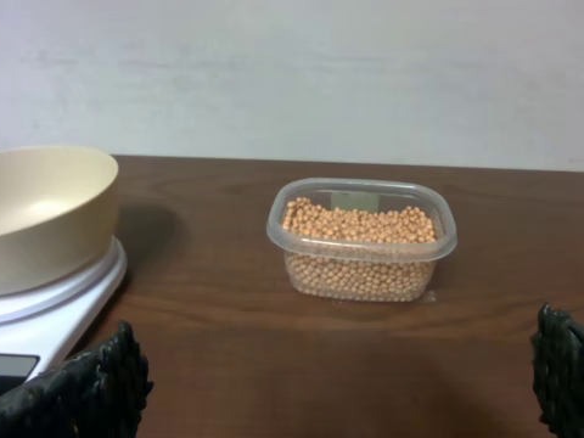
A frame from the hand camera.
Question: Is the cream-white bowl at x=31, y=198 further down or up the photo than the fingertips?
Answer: up

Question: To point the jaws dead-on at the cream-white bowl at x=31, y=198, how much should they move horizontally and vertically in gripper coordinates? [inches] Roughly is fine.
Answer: left 11; down 3

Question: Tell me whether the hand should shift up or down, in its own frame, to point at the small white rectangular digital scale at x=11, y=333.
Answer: down

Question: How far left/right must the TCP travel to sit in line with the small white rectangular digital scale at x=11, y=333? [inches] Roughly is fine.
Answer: left 9

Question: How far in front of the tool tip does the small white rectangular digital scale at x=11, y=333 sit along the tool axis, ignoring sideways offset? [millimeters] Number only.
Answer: 148

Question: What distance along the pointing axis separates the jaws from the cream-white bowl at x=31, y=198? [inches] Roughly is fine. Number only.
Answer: 11

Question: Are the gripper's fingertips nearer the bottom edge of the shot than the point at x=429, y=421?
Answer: no

